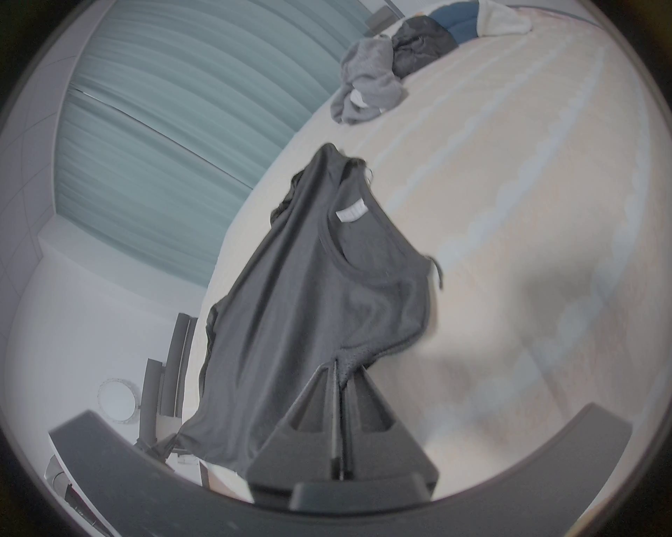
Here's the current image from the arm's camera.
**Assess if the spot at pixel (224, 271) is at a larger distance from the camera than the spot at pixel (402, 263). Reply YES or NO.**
YES

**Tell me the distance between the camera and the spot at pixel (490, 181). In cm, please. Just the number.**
8.9

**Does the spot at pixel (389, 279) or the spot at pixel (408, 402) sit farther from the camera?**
spot at pixel (389, 279)

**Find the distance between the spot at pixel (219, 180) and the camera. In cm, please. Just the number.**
125.9

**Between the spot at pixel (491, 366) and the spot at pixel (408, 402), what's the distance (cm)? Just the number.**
4.7

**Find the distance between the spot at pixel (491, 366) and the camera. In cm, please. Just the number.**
6.1

